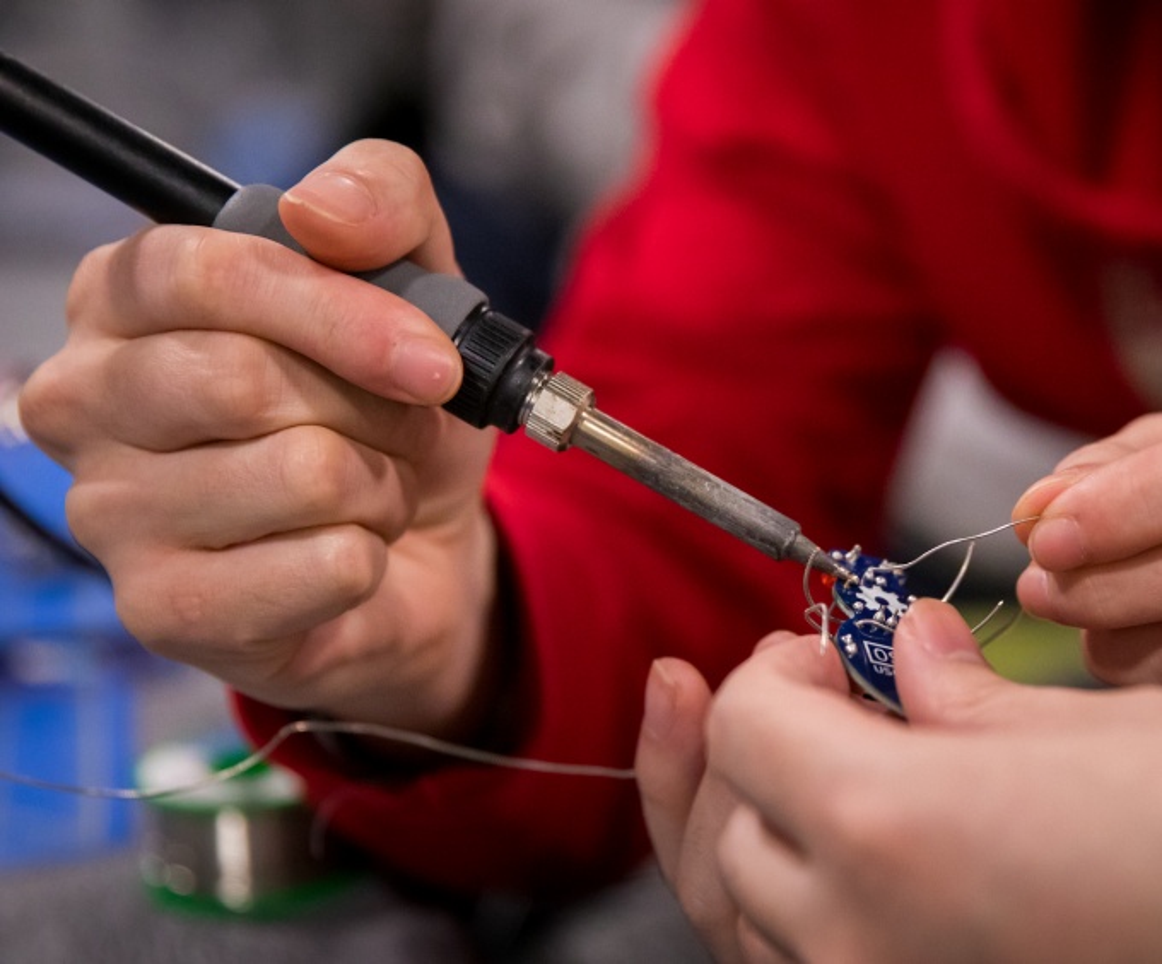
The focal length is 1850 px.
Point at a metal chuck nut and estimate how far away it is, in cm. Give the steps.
Location: (557, 411)
Endpoints: (540, 443), (575, 378)
Size in pixels = √((575 - 540)² + (443 - 378)²) = 74 px
Real size ≈ 1.1 cm
Distance = focal length · real size / size in pixels = 1850 · 1.1 / 74 = 27.5 cm
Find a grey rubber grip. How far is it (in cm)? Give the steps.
Location: (392, 277)
Endpoints: (228, 202), (474, 311)
Size in pixels = √((474 - 228)² + (311 - 202)²) = 269 px
Real size ≈ 4.3 cm
Distance = focal length · real size / size in pixels = 1850 · 4.3 / 269 = 29.6 cm
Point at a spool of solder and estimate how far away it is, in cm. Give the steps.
Location: (231, 838)
Endpoints: (137, 780), (330, 898)
Size in pixels = √((330 - 137)² + (898 - 780)²) = 226 px
Real size ≈ 4.5 cm
Distance = focal length · real size / size in pixels = 1850 · 4.5 / 226 = 36.8 cm
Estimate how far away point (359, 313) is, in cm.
28.5
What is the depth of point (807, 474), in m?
0.501
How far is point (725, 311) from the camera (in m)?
0.494
